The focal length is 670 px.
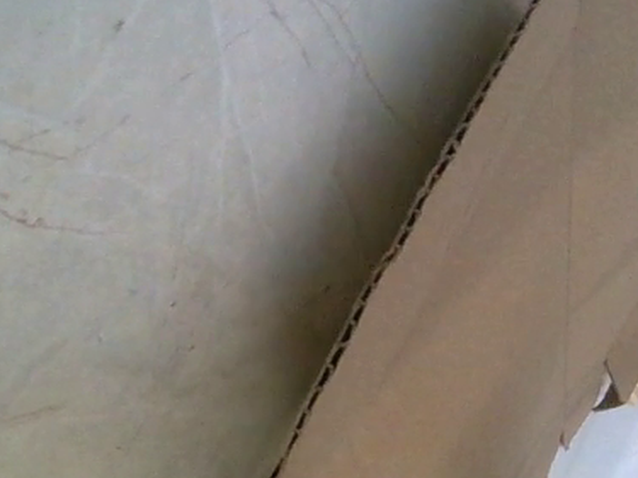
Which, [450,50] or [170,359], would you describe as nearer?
[170,359]

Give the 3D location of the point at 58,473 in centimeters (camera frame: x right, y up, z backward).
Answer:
(-3.1, -2.8, -7.5)

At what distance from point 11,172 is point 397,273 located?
0.222 feet

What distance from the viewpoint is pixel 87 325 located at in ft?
0.240

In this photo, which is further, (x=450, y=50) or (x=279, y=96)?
(x=450, y=50)

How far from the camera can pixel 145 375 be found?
83 millimetres

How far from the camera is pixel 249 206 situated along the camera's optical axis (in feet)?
0.301

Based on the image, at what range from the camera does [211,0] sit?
76mm

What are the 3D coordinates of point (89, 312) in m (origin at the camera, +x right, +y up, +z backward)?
(-0.026, -0.008, -0.073)

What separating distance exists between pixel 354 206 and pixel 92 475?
0.197 ft

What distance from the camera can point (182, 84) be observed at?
7.6 cm

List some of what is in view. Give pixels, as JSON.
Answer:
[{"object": "box", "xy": [524, 334]}]

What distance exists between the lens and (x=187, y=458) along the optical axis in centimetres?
9.5

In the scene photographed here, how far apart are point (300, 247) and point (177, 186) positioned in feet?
0.097

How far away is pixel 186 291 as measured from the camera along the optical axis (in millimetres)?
86

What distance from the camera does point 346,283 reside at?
4.74 inches

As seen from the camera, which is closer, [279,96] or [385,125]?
[279,96]
